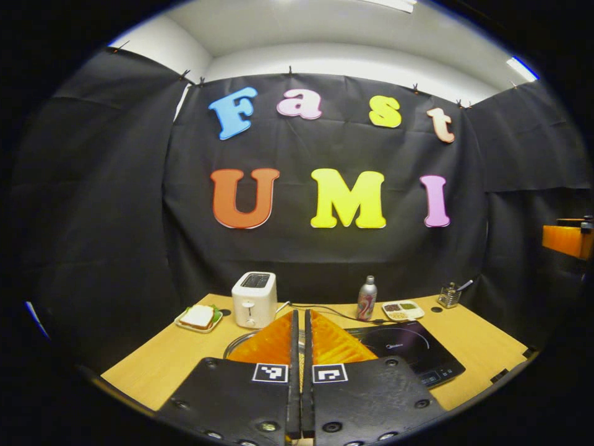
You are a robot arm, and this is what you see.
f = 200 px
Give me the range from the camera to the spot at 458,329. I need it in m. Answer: 0.365 m
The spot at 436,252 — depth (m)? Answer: 0.780 m
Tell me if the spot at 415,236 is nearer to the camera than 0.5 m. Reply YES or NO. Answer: NO
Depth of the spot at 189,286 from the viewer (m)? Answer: 0.794 m
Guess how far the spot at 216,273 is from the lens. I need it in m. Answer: 0.809 m
